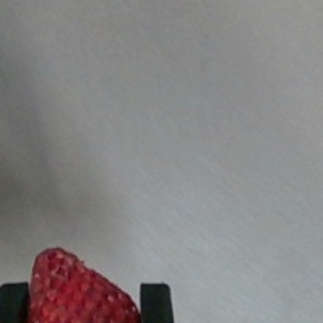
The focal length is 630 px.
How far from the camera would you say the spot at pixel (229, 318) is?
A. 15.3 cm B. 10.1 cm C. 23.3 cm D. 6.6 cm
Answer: C
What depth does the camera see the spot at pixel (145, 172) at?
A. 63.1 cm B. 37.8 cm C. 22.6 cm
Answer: C
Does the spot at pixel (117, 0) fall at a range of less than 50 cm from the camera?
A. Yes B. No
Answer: A
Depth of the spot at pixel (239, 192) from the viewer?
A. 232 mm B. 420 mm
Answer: A
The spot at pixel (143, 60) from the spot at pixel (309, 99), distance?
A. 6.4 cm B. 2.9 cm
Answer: A
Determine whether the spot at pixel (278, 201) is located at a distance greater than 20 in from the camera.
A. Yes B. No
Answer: B
